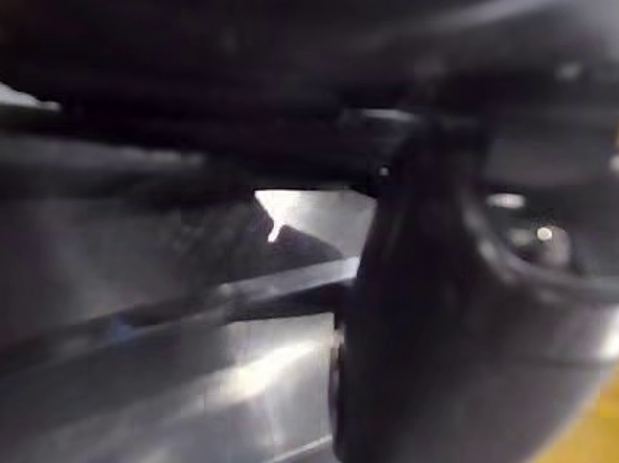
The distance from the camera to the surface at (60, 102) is 60 millimeters.
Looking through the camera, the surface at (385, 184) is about 69 millimeters away.
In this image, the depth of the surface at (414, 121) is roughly 61 millimeters.
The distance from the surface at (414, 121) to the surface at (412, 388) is 38 millimeters.
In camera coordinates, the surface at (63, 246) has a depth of 68 millimeters.
